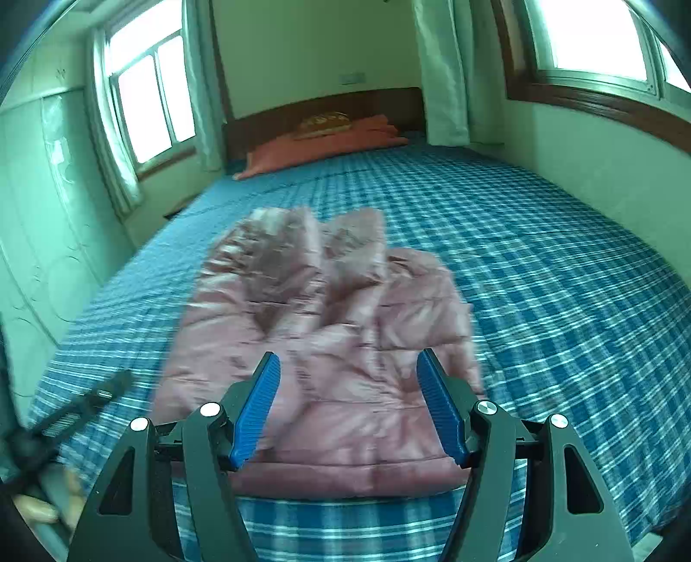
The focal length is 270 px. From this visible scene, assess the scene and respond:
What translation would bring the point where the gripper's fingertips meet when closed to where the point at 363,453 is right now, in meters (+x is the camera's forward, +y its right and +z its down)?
(0.022, 0.009, 0.073)

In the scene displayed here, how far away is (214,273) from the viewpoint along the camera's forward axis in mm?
290

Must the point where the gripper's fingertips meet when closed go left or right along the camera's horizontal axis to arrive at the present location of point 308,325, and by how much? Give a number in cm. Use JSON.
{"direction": "left", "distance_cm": 3.3}

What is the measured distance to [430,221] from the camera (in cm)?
50.4

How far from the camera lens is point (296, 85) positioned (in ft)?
5.073

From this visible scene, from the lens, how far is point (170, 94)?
1481mm

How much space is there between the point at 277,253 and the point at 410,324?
0.150m

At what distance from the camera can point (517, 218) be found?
18.09 inches

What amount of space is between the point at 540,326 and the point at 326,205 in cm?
58.2

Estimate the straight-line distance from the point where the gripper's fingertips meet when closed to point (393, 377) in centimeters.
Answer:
9.5

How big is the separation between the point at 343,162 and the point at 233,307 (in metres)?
1.089

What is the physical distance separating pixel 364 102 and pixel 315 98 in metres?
0.360

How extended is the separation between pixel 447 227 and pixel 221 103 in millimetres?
2079

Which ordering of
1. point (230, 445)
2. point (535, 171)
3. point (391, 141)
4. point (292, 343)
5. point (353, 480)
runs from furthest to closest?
point (391, 141)
point (535, 171)
point (292, 343)
point (353, 480)
point (230, 445)

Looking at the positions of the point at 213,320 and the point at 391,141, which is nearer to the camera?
the point at 213,320

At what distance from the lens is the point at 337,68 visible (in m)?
1.474

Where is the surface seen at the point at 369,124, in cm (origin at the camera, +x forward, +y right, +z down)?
(146.9, 14.0, -104.8)

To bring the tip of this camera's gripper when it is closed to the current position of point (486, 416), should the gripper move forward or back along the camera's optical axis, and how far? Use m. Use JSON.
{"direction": "back", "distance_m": 0.064}

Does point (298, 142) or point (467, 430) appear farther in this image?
point (298, 142)

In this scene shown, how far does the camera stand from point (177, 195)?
189.4 cm

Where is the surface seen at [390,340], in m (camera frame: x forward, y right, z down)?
(0.241, 0.039, 0.048)

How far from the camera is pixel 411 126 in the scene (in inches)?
64.76

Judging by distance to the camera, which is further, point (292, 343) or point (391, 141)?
point (391, 141)

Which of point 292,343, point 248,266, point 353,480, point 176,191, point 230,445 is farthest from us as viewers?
point 176,191

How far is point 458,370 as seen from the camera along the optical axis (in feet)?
0.670

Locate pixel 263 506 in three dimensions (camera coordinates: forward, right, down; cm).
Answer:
(15.1, -6.8, 17.4)

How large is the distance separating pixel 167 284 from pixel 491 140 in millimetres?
1233
